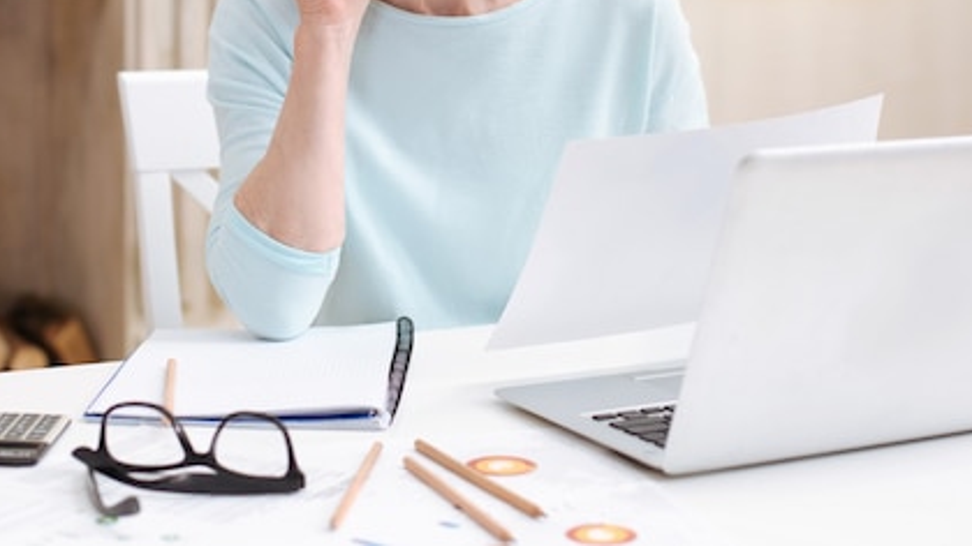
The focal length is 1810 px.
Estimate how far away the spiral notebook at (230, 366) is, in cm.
136.3
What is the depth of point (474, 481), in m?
1.119
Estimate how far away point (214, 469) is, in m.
1.159
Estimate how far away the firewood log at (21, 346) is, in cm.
325.4
